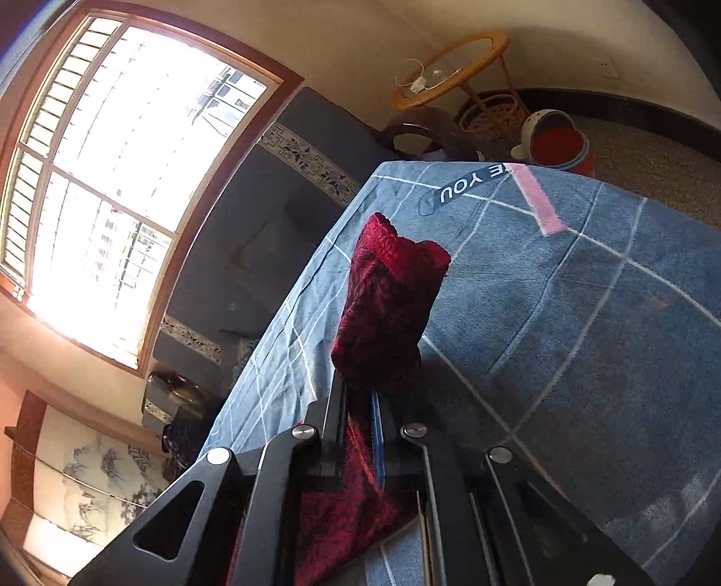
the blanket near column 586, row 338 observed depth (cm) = 10.8
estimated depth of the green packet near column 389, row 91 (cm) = Green packet not found.
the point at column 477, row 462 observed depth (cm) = 6.5
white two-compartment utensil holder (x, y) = No white two-compartment utensil holder in this image.
